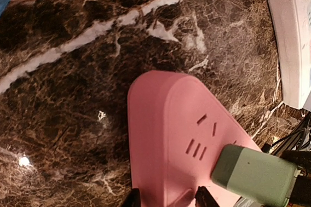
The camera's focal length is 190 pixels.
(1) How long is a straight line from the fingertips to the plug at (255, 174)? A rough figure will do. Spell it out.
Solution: Two inches
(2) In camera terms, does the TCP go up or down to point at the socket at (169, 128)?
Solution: Up
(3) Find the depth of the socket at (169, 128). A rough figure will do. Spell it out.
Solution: Three inches
